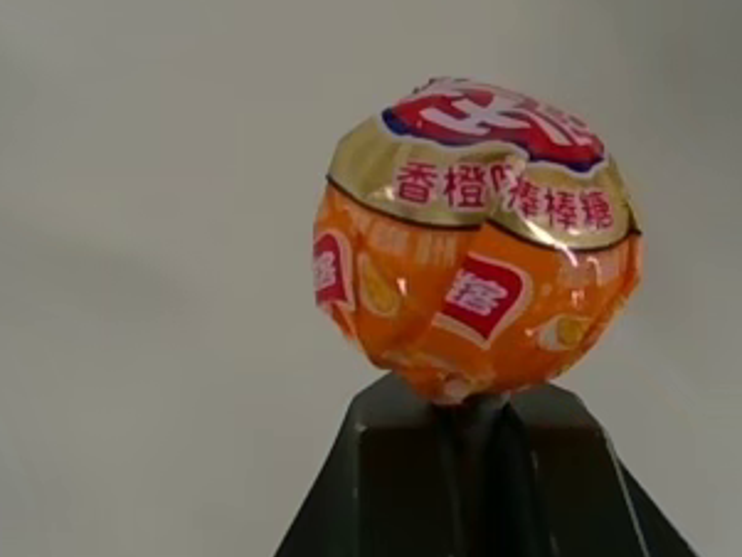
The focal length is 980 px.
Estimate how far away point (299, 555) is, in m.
0.07
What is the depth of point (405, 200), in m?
0.08
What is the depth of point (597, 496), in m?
0.07
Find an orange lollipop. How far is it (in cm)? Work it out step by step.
Position in the image: (474, 242)
Endpoints: (334, 155), (609, 323)
Apparent span = √((609 - 334)² + (323 - 155)²) = 322 px
Real span ≈ 2.7 cm
Depth = focal length × real span / apparent span = 980 × 2.7 / 322 = 8.2 cm
